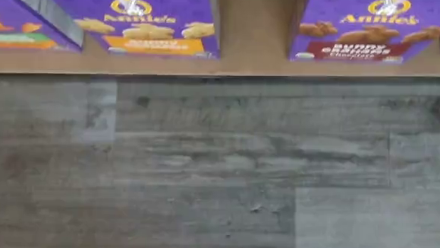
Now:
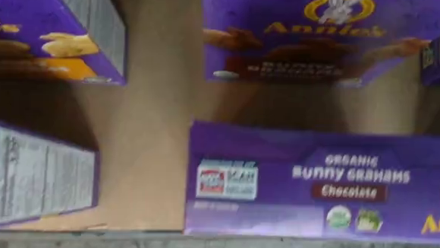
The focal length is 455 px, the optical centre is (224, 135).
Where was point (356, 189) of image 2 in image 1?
out of view
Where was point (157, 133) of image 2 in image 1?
[259, 9]
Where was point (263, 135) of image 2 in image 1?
out of view
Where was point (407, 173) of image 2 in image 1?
out of view
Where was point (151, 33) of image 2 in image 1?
out of view
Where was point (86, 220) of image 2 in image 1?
[212, 68]
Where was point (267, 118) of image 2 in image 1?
out of view
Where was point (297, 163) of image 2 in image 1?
out of view
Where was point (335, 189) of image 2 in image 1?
out of view
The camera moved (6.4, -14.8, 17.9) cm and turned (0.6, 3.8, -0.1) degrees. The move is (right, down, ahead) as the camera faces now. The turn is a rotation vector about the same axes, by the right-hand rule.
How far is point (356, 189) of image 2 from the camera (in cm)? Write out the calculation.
Same point in image 1: out of view, so can't triangulate
Depth by eye: about 18.9 cm
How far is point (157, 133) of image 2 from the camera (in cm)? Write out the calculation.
Same point in image 1: (259, 9)
Lens distortion: small
Without the rotation = (259, 9) rotated by (-0.6, -3.8, 0.1) degrees = (229, 15)
Shift in y = 15 - 133 = -118 px
Pixels from centre = 15 - 135 = -120 px
Depth = (focal length * move down - pixels from centre * move ahead) / shift = (455 * (-14.8) - (-120) * 17.9) / (-118) = (-6734 - (-2148)) / (-118) = -4586 / (-118) = 38.9 cm
